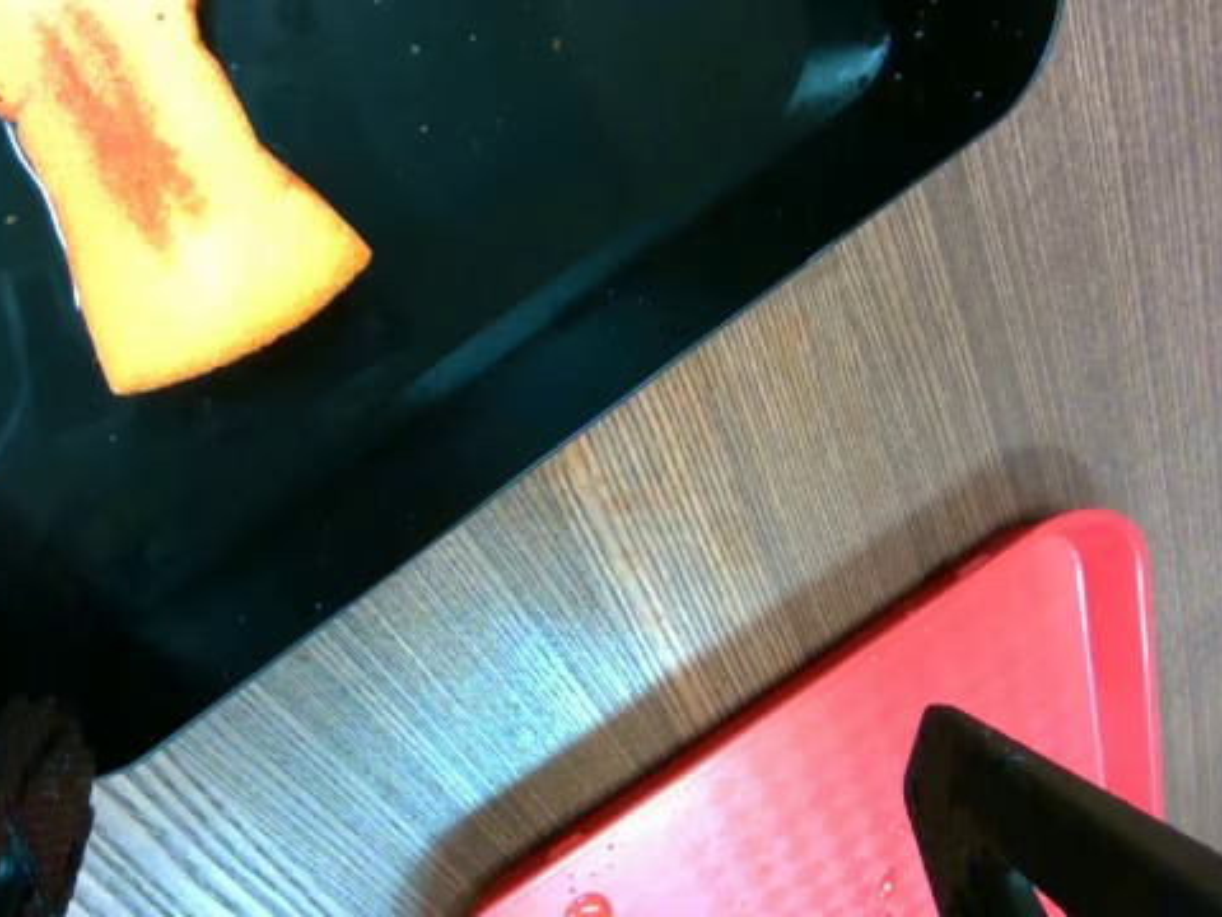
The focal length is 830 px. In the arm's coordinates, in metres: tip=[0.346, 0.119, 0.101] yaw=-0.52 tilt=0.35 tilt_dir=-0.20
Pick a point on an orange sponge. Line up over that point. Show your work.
Orange sponge: at (166, 189)
Going straight down, the gripper lands at: (336, 447)
Offset right in the image ~ -0.030 m
Offset up in the image ~ 0.059 m
Image right, in the arm's axes = (cos(yaw), sin(yaw)) = (cos(-0.52), sin(-0.52)) = (0.868, -0.497)
Image up, in the arm's axes = (-sin(yaw), cos(yaw)) = (0.497, 0.868)
Move = offset right * image right + offset up * image up = -0.030 * (0.868, -0.497) + 0.059 * (0.497, 0.868) = (0.003, 0.066) m
Goal = tip + move = (0.346, 0.119) + (0.003, 0.066) = (0.349, 0.185) m
Distance to move = sqrt(0.003**2 + 0.066**2) = 0.066 m
Lined up before moving (within 0.02 m)? 0.066 >= 0.02, so no
